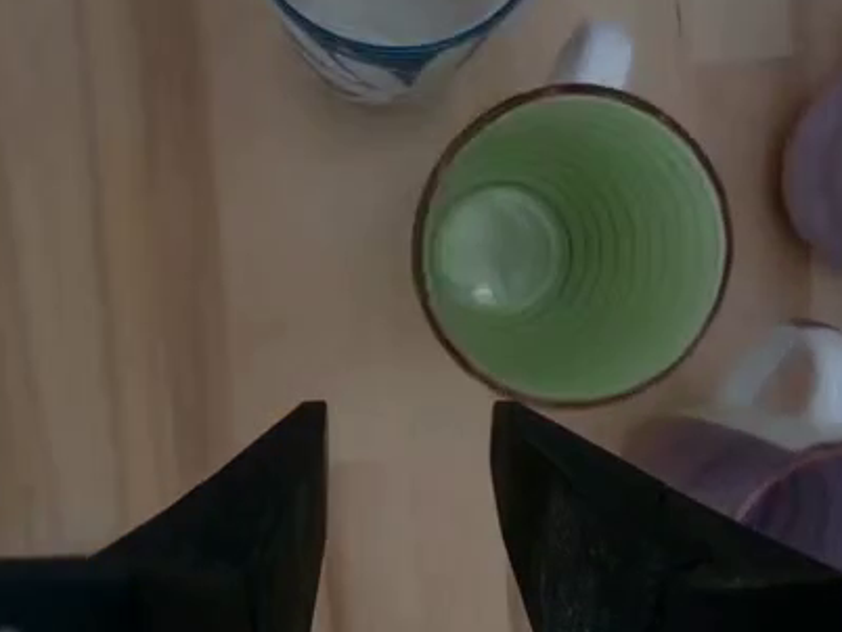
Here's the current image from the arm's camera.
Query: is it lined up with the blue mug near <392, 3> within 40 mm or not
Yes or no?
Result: no
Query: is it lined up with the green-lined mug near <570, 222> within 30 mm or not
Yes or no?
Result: no
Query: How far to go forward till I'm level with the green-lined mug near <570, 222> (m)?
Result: Approx. 0.162 m.
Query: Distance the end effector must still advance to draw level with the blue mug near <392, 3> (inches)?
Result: 8.1 in ahead.
